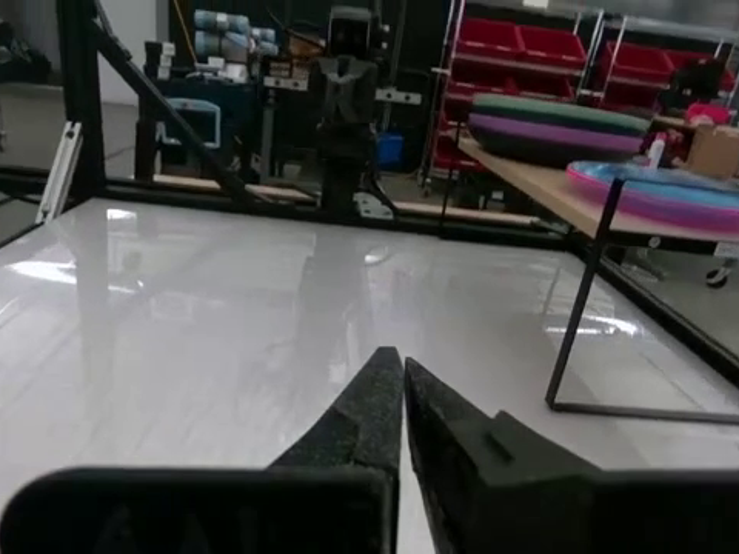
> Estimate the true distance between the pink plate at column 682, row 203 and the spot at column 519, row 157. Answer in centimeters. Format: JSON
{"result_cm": 21}
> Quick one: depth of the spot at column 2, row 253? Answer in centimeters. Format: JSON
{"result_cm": 48}
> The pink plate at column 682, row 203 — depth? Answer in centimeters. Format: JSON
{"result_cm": 35}
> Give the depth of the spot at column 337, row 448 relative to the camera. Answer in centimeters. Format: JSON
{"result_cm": 6}
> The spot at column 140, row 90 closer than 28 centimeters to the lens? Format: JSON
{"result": false}
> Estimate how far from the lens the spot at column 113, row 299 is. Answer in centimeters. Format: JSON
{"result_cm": 43}
